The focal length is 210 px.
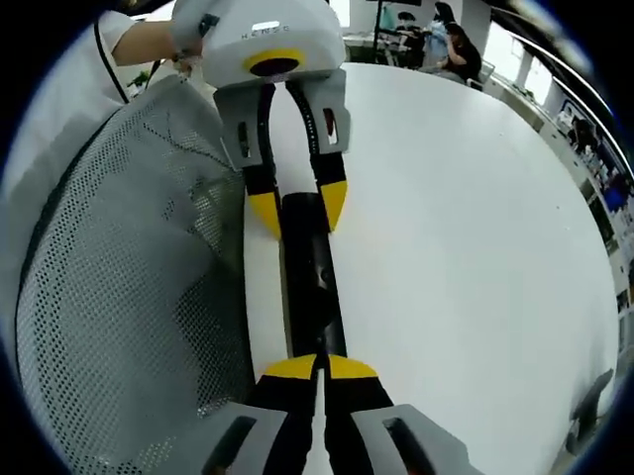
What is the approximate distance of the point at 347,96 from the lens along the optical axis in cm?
32.1

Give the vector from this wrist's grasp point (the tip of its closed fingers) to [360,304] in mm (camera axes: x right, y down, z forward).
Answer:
(21, -15, 31)

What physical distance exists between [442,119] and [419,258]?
1.098 feet

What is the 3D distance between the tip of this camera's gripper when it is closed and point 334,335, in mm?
7

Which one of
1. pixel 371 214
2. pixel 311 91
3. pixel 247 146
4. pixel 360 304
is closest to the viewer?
pixel 311 91

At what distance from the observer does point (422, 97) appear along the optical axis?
0.344 meters

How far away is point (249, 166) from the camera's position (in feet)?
0.454

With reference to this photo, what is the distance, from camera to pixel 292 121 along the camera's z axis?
27.4cm

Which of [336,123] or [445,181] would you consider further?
[445,181]

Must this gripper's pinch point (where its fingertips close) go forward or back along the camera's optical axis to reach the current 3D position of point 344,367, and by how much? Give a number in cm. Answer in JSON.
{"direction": "back", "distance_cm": 4.2}

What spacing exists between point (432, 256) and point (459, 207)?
84mm

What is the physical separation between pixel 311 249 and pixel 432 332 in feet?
0.397

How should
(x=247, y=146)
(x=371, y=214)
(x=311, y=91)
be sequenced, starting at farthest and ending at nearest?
(x=371, y=214), (x=247, y=146), (x=311, y=91)

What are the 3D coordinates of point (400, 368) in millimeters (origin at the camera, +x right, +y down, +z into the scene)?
(63, 89, 134)

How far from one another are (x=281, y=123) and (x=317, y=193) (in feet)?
0.567

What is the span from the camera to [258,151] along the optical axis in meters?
0.132

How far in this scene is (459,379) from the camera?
4.86 inches

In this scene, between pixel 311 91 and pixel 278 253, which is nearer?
pixel 311 91

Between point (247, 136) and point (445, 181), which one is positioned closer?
point (247, 136)

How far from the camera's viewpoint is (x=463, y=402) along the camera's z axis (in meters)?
0.113

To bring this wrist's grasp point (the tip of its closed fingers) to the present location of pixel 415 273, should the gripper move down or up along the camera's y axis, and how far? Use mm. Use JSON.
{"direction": "up", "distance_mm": 38}

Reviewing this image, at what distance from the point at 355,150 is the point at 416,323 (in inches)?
8.16

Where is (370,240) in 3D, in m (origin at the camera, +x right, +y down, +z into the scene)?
(0.047, -0.011, 0.182)

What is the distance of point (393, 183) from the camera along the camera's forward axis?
0.696 ft

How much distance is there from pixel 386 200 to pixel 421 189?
0.050m

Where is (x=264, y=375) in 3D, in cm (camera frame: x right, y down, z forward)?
(-2.3, 5.2, 7.6)

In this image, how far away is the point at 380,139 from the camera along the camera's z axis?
0.822 feet
